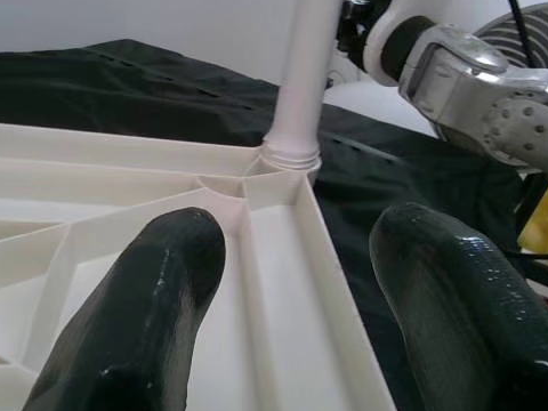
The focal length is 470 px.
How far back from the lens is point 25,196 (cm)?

29

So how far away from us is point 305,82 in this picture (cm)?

37

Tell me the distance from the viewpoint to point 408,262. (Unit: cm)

9

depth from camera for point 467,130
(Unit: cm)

31

